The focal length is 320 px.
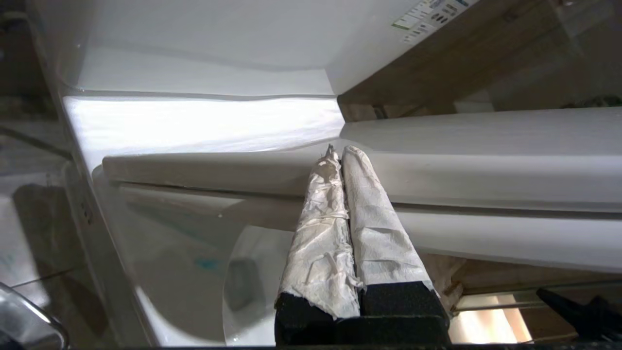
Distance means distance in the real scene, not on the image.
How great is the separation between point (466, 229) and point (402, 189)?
0.035m

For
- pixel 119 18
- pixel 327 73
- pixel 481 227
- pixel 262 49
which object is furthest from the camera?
pixel 327 73

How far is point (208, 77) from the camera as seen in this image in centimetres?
33.3

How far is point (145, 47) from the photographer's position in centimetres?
26.3

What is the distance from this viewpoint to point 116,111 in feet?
1.044

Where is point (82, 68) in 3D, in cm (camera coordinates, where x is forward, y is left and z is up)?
(26.6, 19.5, 9.5)

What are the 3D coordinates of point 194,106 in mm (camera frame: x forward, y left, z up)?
(367, 137, 87)

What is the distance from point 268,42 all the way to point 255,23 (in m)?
0.033

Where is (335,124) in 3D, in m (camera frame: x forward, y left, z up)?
(0.520, -0.037, 0.093)

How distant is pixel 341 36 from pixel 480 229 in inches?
10.91

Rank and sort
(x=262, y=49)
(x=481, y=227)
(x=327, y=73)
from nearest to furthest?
1. (x=481, y=227)
2. (x=262, y=49)
3. (x=327, y=73)

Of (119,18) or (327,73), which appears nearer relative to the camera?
(119,18)

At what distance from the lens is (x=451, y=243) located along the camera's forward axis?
0.151 m

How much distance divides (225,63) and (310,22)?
3.66 inches

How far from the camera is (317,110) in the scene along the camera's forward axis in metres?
0.505

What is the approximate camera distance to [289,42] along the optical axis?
320mm

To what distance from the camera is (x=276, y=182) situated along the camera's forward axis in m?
0.177

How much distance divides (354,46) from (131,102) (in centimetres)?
26.2

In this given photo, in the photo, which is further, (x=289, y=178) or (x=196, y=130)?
(x=196, y=130)

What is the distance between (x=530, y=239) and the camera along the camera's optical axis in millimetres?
131

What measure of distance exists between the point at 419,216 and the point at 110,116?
12.15 inches

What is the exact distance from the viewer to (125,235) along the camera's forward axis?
0.966 ft

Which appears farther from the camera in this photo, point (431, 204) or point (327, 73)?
point (327, 73)
